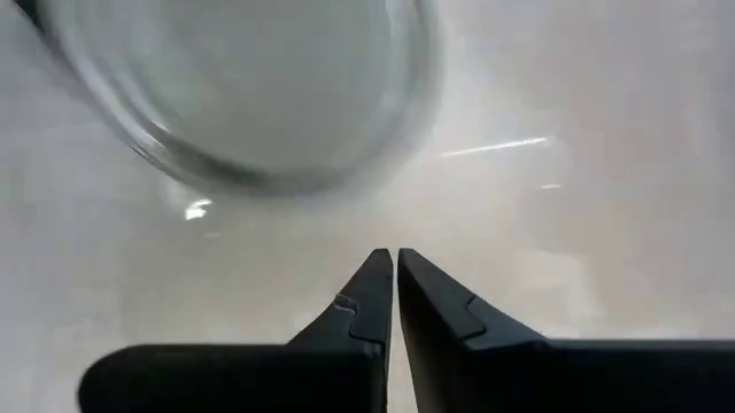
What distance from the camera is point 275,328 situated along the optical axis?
0.509 feet

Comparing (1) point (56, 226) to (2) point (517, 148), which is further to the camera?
(2) point (517, 148)

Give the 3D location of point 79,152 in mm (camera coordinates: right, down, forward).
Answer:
(-107, -20, 139)

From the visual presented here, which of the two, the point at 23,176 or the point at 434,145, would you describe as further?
the point at 434,145

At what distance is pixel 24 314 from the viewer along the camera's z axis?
0.434ft

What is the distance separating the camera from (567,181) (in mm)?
198

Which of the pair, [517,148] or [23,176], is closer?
[23,176]

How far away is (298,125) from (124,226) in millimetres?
79

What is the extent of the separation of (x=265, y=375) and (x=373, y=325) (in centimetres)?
3.1

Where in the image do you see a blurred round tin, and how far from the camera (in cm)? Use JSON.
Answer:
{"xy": [248, 93], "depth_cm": 15.7}

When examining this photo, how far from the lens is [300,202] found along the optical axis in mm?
160

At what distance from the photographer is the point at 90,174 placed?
5.51 inches

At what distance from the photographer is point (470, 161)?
18.3 cm

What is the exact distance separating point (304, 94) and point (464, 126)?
7.9cm

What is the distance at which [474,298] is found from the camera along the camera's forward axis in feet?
0.243

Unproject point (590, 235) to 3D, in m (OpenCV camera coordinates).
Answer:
(0.123, 0.017, 0.201)

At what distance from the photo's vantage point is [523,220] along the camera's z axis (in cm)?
19.0

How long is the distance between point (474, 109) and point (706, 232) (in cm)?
17.0
